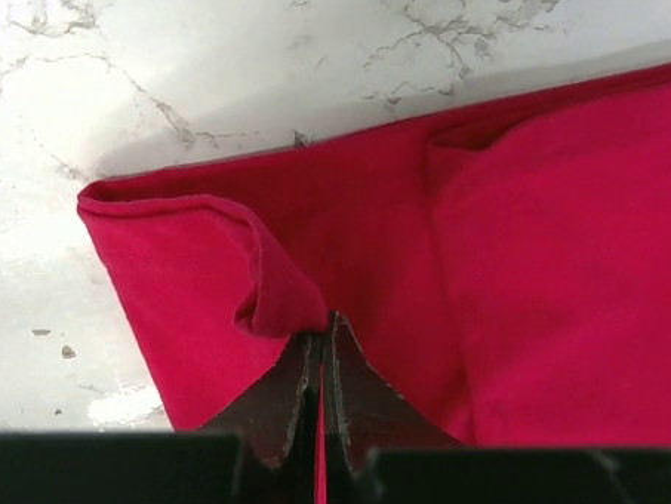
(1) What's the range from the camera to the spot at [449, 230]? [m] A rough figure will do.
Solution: ~0.20 m
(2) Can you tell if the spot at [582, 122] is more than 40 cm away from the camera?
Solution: nope
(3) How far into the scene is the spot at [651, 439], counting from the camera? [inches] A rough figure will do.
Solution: ~10 in
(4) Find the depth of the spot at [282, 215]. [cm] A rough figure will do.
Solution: ~18 cm
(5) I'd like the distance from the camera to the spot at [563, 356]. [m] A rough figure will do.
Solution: ~0.22 m
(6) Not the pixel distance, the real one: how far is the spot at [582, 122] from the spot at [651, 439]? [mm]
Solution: ~151 mm
